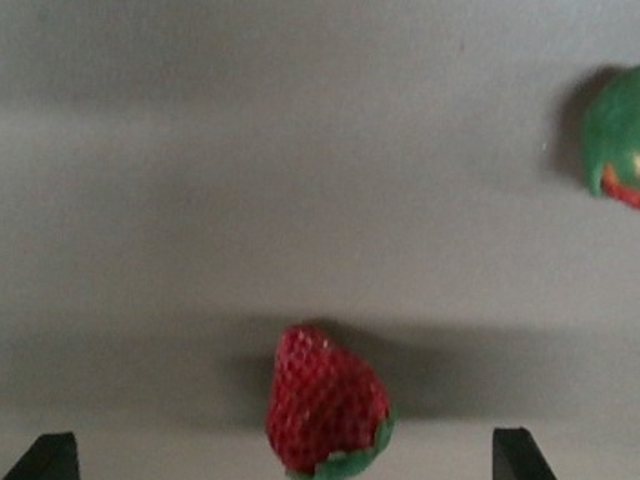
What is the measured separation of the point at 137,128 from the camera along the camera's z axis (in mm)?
155

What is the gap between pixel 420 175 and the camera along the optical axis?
158mm

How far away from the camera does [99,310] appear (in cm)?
17.2

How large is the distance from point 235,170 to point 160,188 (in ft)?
0.058

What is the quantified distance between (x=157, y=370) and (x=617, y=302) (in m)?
0.114

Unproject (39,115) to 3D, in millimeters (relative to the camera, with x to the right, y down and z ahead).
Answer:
(-62, -28, 154)

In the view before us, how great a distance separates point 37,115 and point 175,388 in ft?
0.244

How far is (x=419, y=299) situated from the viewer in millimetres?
170

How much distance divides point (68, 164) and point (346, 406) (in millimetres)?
84

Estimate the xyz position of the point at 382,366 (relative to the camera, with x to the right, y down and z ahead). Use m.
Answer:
(0.016, 0.031, 0.179)

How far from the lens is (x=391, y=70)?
14.9 centimetres

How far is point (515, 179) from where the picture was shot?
0.158 meters

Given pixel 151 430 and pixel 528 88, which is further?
pixel 151 430

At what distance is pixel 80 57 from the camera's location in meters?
0.149

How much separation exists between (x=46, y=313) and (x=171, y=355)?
0.032m

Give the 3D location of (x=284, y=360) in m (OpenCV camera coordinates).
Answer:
(-0.008, 0.029, 0.173)

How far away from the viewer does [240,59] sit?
0.148 m

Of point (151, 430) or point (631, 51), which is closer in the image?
point (631, 51)

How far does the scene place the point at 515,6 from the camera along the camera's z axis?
0.143 m

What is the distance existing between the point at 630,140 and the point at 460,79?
3.7 centimetres

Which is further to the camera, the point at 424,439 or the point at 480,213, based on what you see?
the point at 424,439
